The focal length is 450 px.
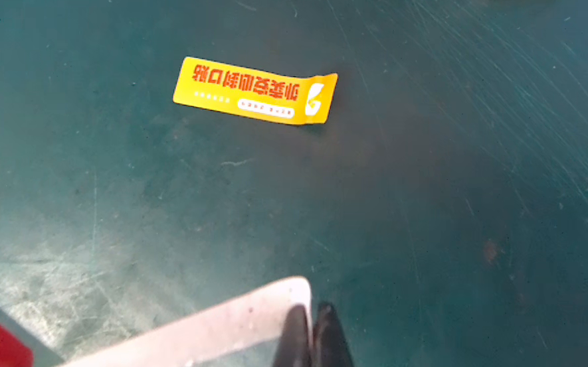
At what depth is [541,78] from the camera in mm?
202

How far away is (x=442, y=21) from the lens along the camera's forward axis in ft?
0.676

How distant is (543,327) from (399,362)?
60mm

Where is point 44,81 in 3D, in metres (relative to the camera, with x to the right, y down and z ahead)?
(-0.119, -0.047, 0.211)

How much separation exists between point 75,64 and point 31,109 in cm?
2.8

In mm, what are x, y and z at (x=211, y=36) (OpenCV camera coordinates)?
(-40, -68, 210)

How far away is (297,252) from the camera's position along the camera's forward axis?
202mm

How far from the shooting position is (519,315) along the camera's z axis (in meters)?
0.196

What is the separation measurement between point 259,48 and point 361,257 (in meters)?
0.100

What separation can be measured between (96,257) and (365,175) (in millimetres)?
122

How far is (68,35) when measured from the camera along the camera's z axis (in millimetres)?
212

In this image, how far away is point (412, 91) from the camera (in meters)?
0.204

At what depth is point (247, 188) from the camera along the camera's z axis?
8.04 inches

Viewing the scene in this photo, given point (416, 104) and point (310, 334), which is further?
point (416, 104)

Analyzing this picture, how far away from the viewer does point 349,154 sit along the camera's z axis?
0.203 metres

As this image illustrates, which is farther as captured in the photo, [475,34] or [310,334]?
[475,34]

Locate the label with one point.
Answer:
(147, 352)

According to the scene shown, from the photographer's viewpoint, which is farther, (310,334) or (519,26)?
(519,26)
